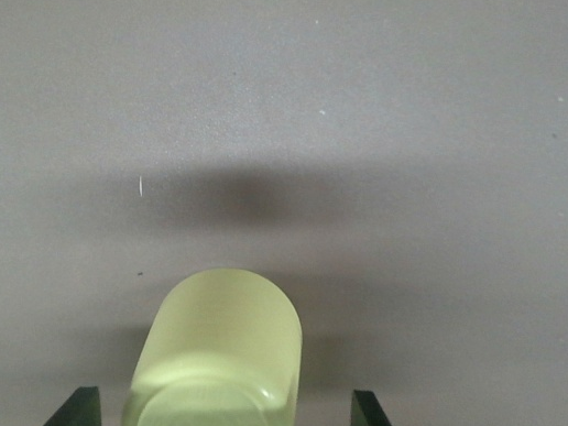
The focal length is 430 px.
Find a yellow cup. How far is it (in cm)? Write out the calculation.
Location: (207, 425)
Edge pixels: (133, 376), (295, 399)
Span in the image = √((295 − 133)² + (399 − 376)²) = 164 px
Actual span ≈ 5.4 cm
Distance = focal length × actual span ÷ span in the image = 430 × 5.4 ÷ 164 = 14.2 cm
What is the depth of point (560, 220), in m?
0.205
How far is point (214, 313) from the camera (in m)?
0.162
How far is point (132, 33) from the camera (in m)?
0.193
